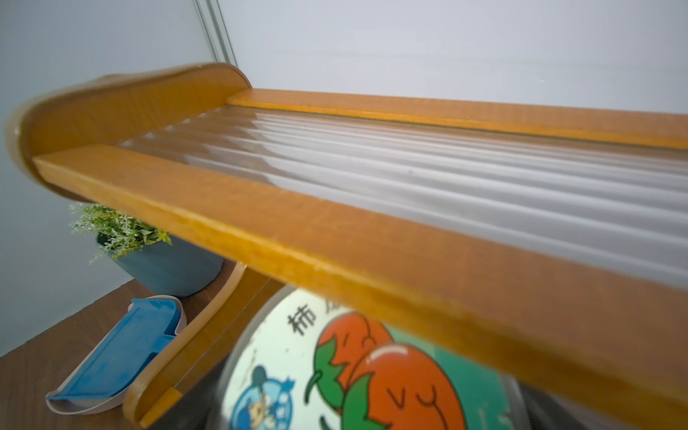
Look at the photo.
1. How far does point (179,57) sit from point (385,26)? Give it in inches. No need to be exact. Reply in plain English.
Estimated: 15 inches.
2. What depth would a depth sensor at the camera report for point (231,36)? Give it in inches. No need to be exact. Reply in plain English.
Estimated at 18 inches.
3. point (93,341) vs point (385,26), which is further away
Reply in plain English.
That would be point (93,341).
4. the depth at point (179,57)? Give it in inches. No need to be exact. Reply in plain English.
Looks like 18 inches.
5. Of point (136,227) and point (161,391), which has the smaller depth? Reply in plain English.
That would be point (161,391).
